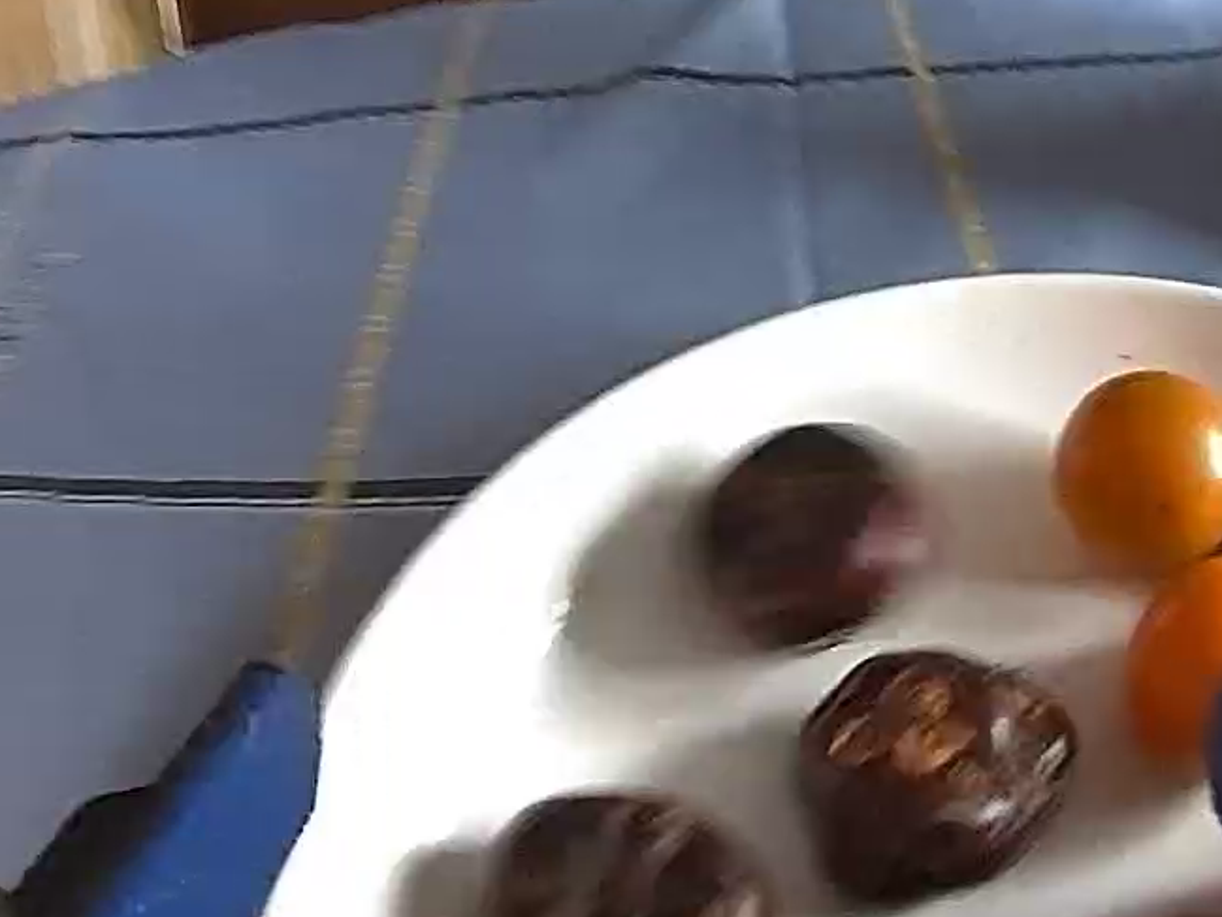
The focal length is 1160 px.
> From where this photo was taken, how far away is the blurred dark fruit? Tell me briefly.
Depth: 19.1cm.
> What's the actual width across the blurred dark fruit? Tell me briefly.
4.0cm wide.
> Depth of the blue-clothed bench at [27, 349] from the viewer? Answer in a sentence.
Its depth is about 28.8cm.
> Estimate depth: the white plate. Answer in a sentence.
The depth is 17.5cm.
